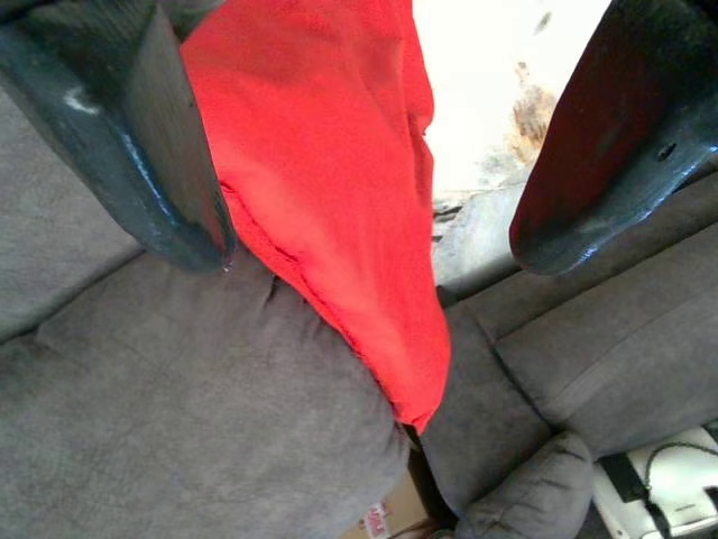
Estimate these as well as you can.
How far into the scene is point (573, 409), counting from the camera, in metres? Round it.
Looks like 0.84 m.
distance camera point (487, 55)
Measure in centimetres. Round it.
74 cm.
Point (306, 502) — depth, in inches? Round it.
Maybe 12 in.
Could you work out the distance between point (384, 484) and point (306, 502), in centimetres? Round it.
I'd say 8 cm.
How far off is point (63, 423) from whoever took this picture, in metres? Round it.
The depth is 0.25 m.
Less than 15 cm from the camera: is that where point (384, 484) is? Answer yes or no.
no
